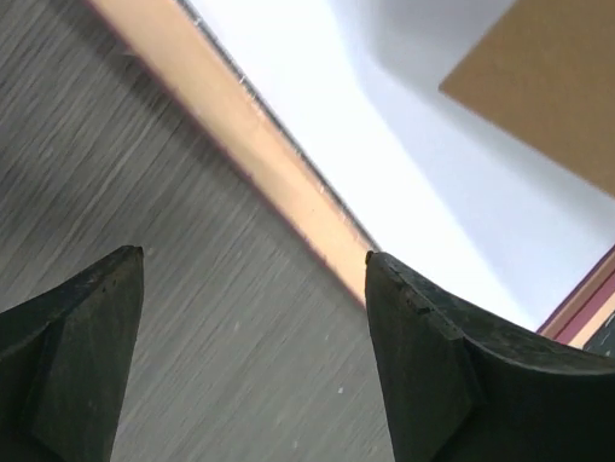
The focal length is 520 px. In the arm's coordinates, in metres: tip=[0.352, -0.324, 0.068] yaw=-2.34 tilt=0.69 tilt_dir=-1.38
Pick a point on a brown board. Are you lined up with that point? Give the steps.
Brown board: at (572, 59)
Where the gripper would land if lowered straight down: (201, 209)
Error right in the image ≈ 0.091 m
Error up in the image ≈ 0.054 m
Image right, in the arm's axes = (cos(yaw), sin(yaw)) = (cos(-2.34), sin(-2.34)) = (-0.696, -0.718)
Image up, in the arm's axes = (-sin(yaw), cos(yaw)) = (0.718, -0.696)
Move = error right · image right + error up · image up = 0.091 · (-0.696, -0.718) + 0.054 · (0.718, -0.696) = (-0.025, -0.103) m
Goal = tip + move = (0.352, -0.324) + (-0.025, -0.103) = (0.327, -0.427) m
Length of the move = √((-0.025)² + (-0.103)²) = 0.106 m
Lined up (within 0.02 m)? 0.106 ≥ 0.02, so no
